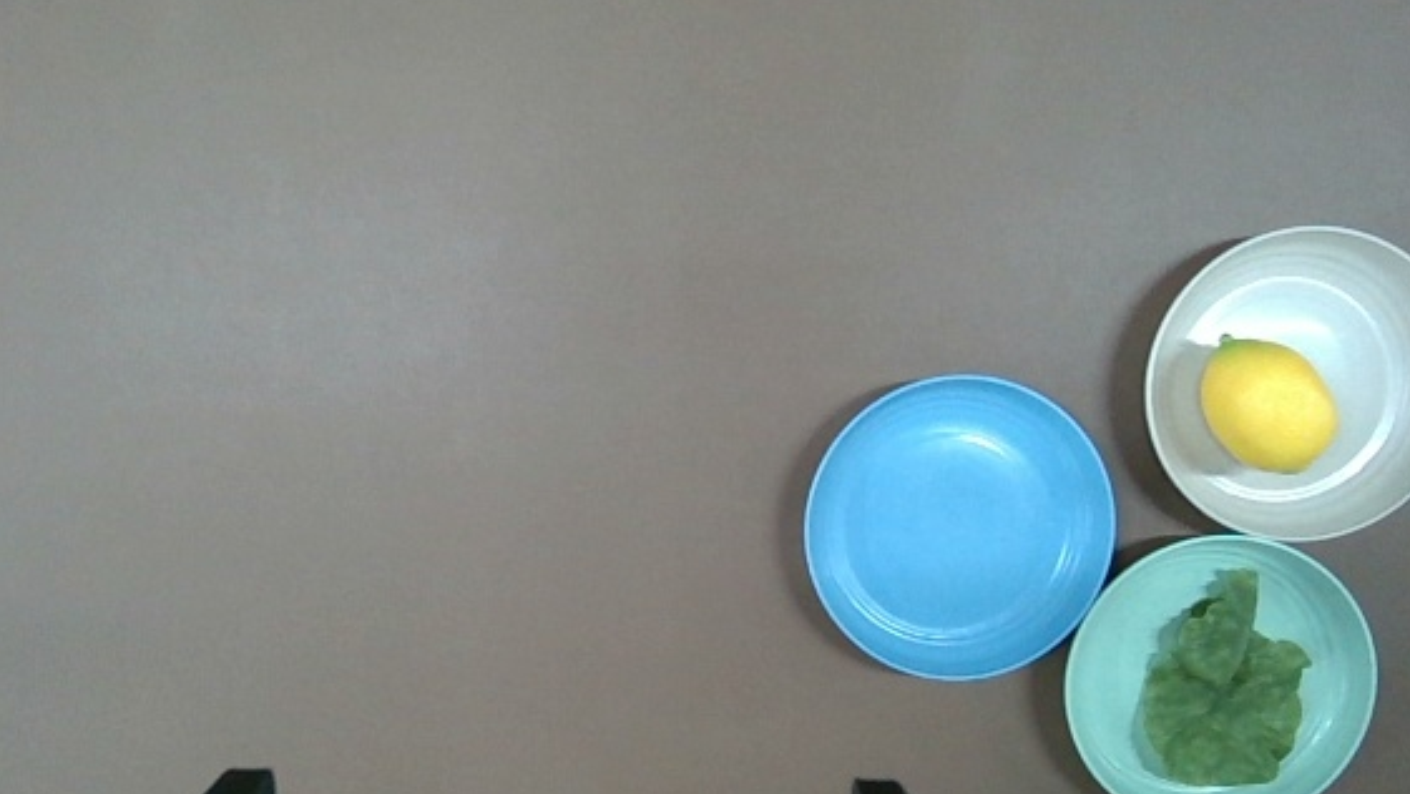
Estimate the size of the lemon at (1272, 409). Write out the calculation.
True size ~ 8.3 cm
Endpoints: (1215, 352), (1318, 455)
Size in the image = sqrt((1318 - 1215)**2 + (455 - 352)**2) = 146 px
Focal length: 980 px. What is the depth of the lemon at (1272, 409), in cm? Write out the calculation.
Depth = focal length * true size / size in the image = 980 * 8.3 / 146 = 55.7 cm
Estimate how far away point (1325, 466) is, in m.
0.624
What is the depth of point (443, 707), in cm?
67.2
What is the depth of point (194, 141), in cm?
64.3
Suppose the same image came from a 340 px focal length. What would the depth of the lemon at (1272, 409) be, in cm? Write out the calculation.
Depth = focal length * true size / size in the image = 340 * 8.3 / 146 = 19.3 cm
